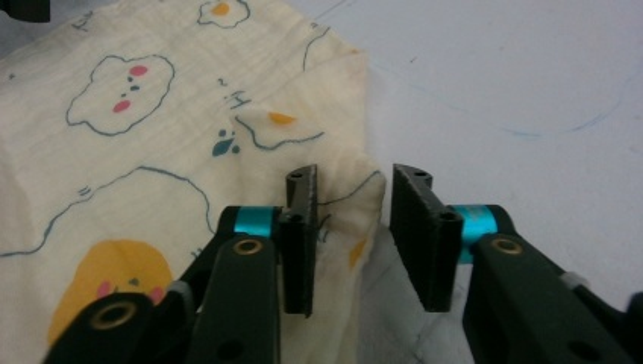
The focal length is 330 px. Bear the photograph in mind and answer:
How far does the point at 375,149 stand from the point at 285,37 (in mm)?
85

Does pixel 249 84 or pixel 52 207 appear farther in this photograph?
pixel 249 84

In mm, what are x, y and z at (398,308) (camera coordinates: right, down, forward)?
(23, 37, 97)

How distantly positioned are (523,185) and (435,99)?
0.048 m

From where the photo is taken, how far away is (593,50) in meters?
0.141

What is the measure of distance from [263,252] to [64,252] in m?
0.077

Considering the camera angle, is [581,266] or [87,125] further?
[87,125]

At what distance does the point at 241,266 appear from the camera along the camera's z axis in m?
0.062

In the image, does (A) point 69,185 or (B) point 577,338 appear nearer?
(B) point 577,338

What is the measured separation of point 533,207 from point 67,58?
236 millimetres

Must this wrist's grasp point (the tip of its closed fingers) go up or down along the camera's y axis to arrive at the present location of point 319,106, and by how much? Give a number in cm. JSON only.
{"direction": "up", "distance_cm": 3.8}

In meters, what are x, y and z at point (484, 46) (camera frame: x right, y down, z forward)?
(0.075, -0.063, 0.150)

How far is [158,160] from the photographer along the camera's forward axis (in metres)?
0.123

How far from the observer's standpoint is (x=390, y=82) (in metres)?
0.144

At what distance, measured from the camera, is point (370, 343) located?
0.301 ft

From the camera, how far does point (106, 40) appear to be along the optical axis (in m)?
0.186

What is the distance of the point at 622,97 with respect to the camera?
0.127m

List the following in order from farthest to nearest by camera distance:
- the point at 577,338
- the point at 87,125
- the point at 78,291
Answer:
the point at 87,125, the point at 78,291, the point at 577,338

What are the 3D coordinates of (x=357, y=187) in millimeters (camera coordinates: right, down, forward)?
(11, 1, 97)

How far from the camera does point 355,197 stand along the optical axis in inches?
3.78

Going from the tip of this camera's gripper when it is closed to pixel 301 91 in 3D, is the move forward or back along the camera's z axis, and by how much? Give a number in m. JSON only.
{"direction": "forward", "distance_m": 0.026}

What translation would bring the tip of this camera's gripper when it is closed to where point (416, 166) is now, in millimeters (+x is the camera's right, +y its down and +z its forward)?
(26, -14, 8)

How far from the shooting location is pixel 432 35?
0.516 ft

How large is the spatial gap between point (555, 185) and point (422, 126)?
0.163 ft

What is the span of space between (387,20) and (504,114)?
0.078 m

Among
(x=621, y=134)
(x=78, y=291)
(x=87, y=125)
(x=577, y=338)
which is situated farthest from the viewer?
(x=87, y=125)

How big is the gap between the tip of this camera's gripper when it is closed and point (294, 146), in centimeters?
2.7
